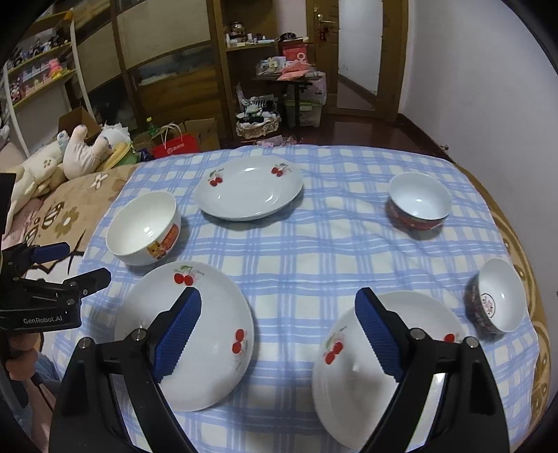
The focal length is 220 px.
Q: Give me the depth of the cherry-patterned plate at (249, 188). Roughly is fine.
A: I'd say 38 cm.
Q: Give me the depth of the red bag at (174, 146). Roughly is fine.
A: I'd say 92 cm.
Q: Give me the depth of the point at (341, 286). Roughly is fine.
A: I'd say 25 cm.
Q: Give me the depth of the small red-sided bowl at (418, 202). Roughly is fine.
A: I'd say 30 cm.
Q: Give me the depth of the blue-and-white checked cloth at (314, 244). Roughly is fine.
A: I'd say 29 cm.
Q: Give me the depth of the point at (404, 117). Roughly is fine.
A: I'd say 164 cm.
